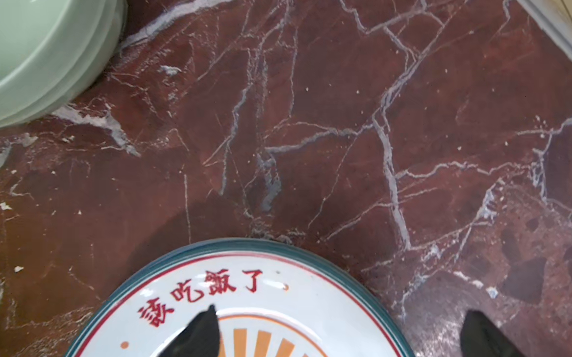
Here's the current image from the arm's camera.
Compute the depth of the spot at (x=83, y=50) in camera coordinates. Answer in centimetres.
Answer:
19.7cm
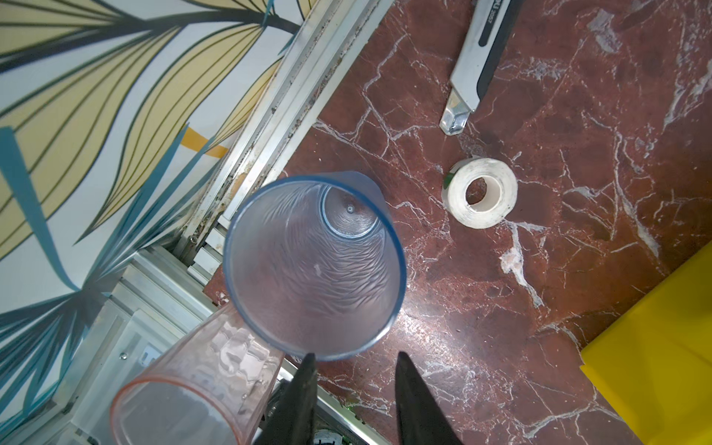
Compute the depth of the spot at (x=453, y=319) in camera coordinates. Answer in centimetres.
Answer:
26.2cm
